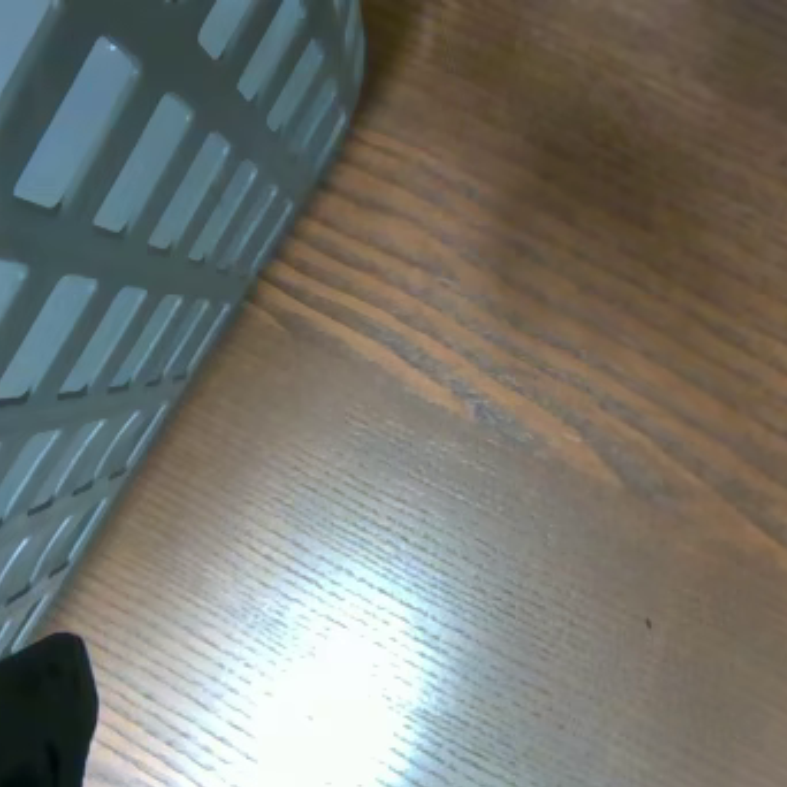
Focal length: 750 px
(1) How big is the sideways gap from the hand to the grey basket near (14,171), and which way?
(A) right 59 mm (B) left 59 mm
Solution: (B) left 59 mm
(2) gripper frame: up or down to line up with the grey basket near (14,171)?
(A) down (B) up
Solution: (B) up
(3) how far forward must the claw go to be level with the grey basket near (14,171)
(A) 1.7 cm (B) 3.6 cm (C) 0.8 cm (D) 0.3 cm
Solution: (B) 3.6 cm
